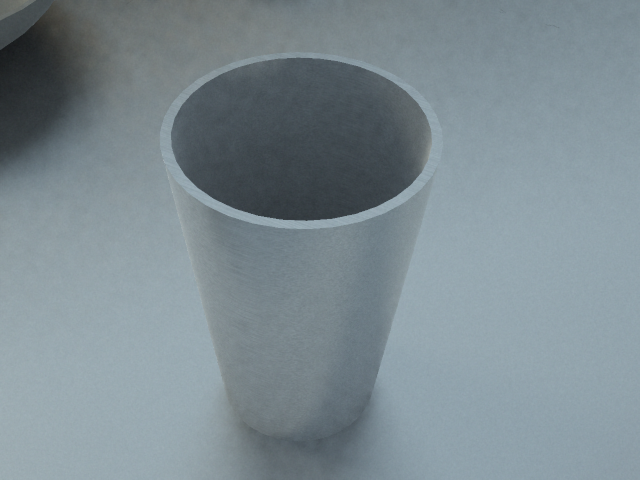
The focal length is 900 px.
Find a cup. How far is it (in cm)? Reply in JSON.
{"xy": [298, 277], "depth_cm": 23.7}
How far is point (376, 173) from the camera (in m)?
0.29
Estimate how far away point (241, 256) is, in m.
0.24
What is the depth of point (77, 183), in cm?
40.1
